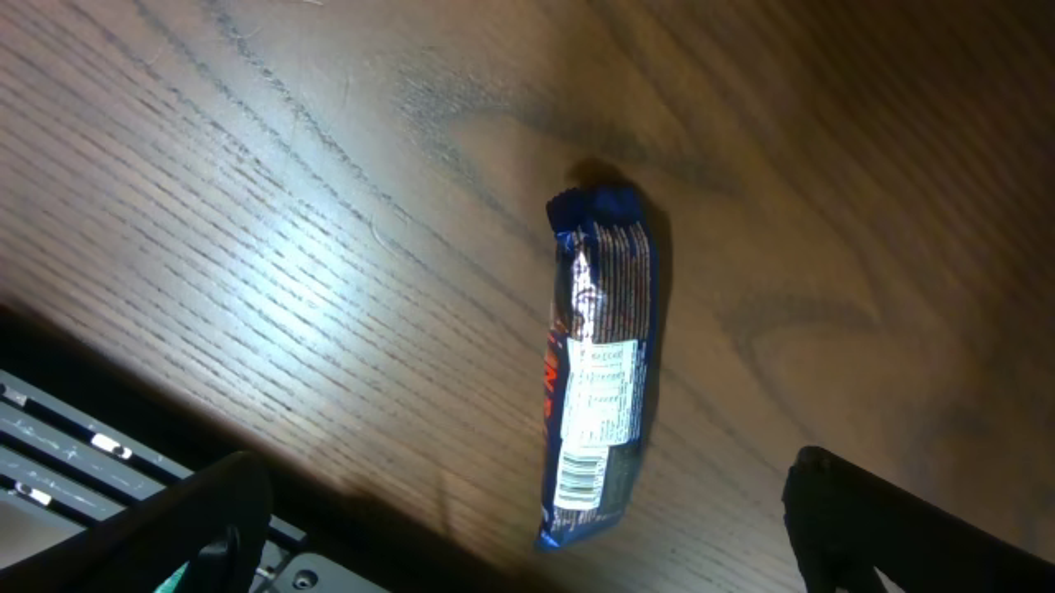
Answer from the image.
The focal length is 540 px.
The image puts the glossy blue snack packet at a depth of 17.2 cm.
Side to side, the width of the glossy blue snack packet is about 3.9 cm.
